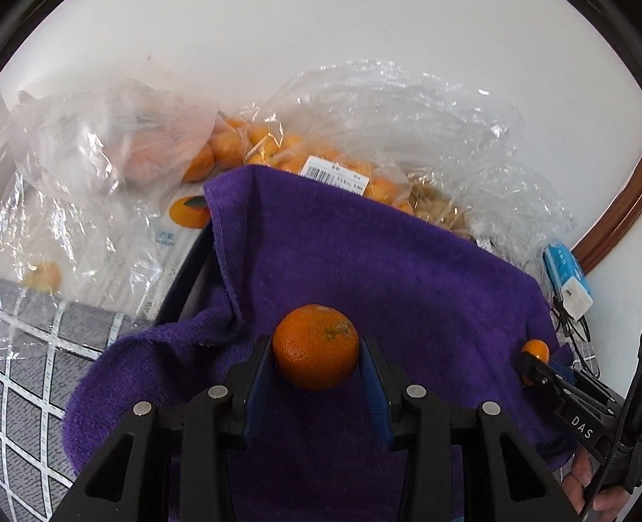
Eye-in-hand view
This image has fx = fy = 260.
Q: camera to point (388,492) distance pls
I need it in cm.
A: Approx. 9.2 cm.
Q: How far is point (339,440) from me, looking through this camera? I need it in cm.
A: Approx. 10.7 cm.
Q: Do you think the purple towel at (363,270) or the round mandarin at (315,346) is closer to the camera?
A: The round mandarin.
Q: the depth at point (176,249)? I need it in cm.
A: Approx. 15.6 cm.
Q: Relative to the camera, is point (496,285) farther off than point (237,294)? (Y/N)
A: Y.
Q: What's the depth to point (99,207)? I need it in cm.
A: Approx. 11.7 cm.
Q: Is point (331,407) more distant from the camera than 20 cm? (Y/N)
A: N.
